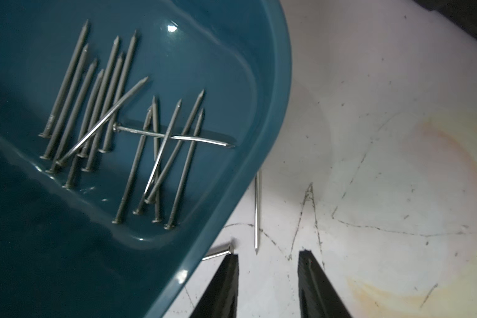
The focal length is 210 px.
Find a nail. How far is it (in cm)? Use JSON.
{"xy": [45, 134], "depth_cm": 13.2}
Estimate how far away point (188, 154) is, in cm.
13.1
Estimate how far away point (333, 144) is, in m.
0.13
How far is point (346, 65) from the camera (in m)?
0.13
